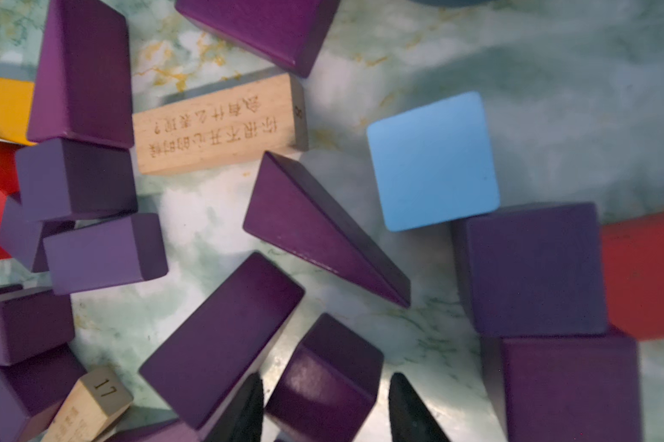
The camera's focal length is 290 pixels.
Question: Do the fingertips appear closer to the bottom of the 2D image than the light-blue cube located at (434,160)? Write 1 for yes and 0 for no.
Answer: 1

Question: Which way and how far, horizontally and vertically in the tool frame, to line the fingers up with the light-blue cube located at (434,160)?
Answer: right by 0.031 m / up by 0.068 m

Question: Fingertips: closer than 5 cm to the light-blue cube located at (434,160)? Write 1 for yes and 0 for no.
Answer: 0

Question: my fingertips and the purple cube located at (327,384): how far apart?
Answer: 0.007 m

